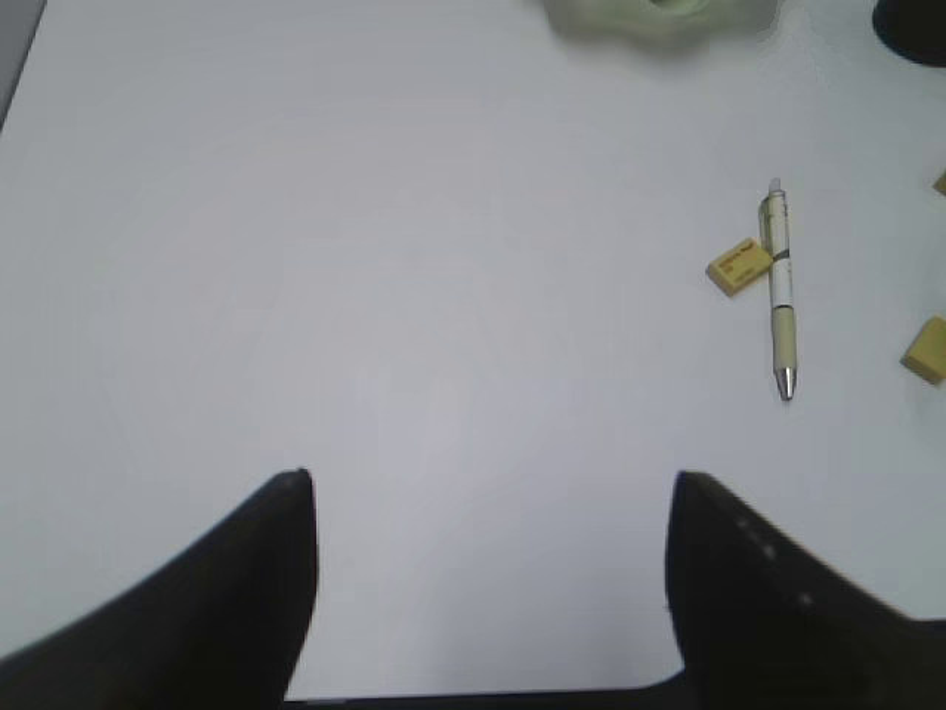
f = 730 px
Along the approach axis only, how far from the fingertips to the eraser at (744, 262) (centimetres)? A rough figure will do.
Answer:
~31 cm
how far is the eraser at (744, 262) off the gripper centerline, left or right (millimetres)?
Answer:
Right by 152 mm
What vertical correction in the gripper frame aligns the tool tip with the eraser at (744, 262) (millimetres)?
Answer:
Down by 42 mm
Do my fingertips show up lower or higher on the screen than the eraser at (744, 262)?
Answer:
Lower
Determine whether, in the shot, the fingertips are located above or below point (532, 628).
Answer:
Above
